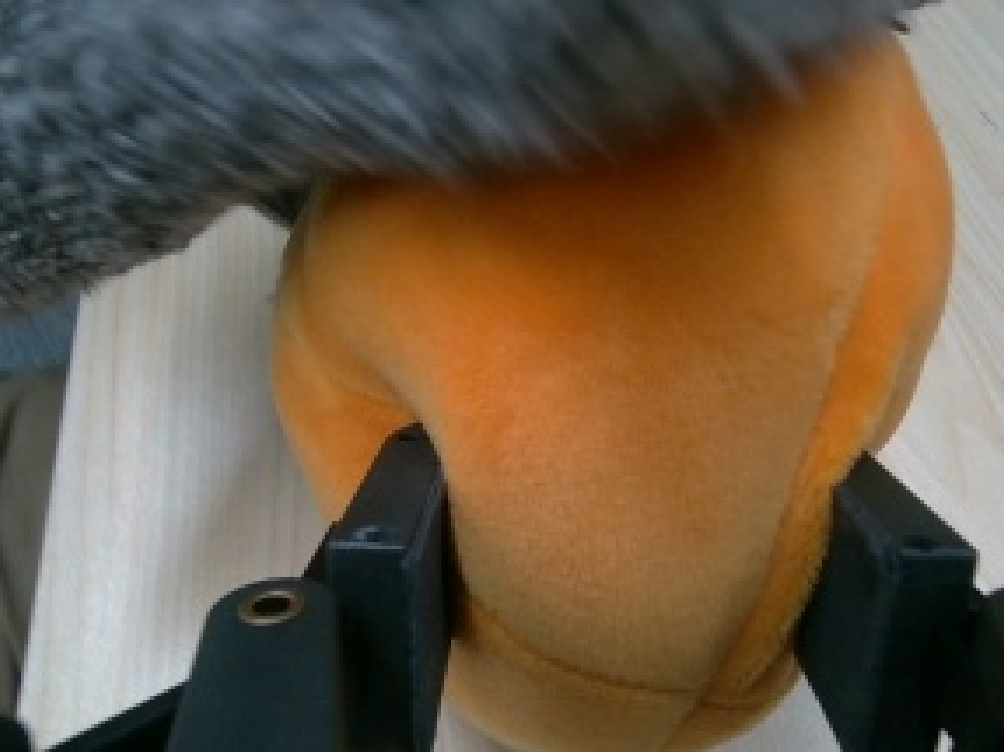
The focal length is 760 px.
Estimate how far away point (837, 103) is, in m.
0.078
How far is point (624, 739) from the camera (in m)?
0.084
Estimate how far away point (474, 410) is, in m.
0.079
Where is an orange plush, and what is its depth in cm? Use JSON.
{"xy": [638, 323], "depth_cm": 7.6}
